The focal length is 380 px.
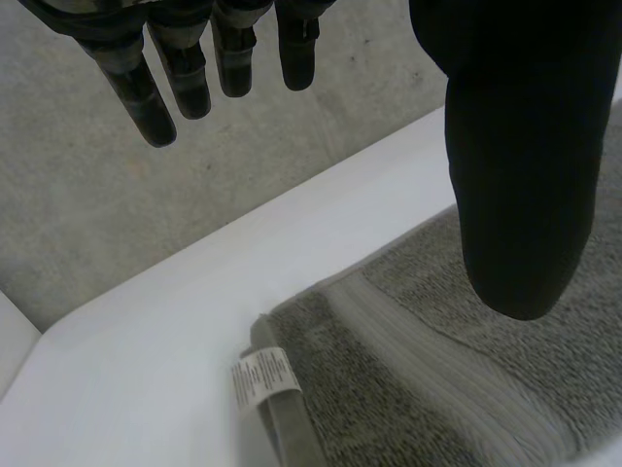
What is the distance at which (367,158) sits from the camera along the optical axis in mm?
664

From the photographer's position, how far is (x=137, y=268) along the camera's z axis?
0.63 m

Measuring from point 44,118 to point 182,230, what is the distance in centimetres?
24.8

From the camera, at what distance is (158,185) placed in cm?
60.9

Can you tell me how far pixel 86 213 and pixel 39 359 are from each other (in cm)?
21.6

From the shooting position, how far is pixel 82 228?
1.924ft

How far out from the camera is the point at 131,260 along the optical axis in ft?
2.05

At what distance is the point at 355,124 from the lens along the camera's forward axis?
2.284 ft

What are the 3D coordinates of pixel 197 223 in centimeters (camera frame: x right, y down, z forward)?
(-19.3, -2.3, 64.6)

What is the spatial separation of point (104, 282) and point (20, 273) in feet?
0.38

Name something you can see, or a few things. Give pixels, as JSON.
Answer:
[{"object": "white care label", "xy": [263, 377]}]

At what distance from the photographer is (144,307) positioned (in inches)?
19.46

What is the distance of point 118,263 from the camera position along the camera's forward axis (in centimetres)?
61.8

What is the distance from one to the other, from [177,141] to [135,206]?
123 mm

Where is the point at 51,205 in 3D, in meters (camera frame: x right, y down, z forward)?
(-0.388, -0.046, 0.565)
